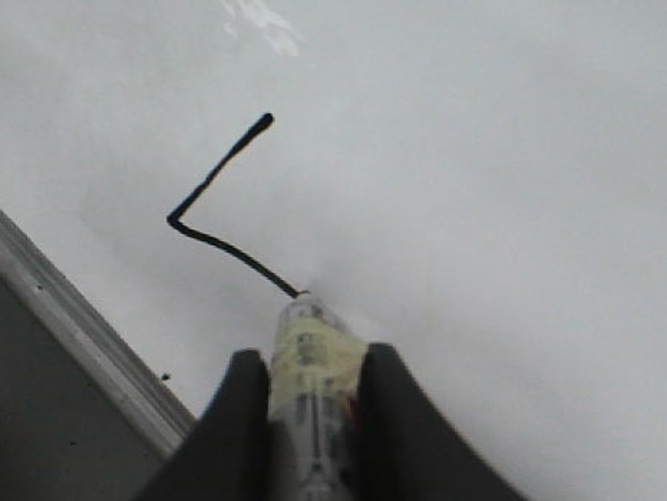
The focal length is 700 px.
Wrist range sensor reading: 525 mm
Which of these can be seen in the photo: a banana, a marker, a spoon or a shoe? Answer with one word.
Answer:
Marker
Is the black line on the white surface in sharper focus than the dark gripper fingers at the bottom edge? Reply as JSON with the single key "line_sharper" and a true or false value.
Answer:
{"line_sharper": true}
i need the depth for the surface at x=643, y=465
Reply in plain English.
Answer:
Maybe 174 mm.
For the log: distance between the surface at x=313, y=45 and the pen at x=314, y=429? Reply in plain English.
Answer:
I'd say 129 mm.
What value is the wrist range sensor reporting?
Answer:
The wrist range sensor is reporting 525 mm.
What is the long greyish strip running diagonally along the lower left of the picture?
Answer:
It is the raised edge or frame of the white surface.
